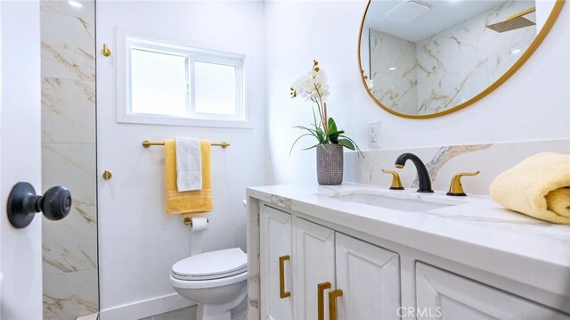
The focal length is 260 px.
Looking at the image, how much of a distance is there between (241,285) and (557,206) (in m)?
1.36

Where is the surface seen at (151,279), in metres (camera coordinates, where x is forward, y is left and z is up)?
(1.75, 0.90, -0.81)

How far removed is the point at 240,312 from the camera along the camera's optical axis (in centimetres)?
174

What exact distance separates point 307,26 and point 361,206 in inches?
53.7

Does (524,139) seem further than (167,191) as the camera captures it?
No

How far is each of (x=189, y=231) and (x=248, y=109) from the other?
1.03m

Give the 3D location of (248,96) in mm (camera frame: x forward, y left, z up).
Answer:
(2100, 300, 513)

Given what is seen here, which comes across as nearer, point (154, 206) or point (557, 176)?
point (557, 176)

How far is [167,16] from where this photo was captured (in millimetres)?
1836

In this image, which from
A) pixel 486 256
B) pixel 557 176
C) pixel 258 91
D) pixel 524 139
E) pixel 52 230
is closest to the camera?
pixel 486 256

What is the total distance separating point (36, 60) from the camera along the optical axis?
51 centimetres

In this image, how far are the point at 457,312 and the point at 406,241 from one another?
12 cm

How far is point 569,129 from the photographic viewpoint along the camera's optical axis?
2.03 ft

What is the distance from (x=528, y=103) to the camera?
2.28 ft

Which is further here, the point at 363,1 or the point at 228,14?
the point at 228,14

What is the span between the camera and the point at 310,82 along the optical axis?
1220 millimetres

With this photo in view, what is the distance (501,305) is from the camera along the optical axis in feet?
1.12

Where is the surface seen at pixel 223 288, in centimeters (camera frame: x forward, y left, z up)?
(136, 32, -67)

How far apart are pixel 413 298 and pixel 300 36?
1.63 m

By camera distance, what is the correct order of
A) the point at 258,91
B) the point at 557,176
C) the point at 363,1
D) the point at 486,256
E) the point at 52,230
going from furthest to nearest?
the point at 258,91
the point at 363,1
the point at 52,230
the point at 557,176
the point at 486,256

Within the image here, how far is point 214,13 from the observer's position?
1984mm

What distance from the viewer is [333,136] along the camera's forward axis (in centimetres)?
119

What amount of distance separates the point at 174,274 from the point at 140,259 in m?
0.48
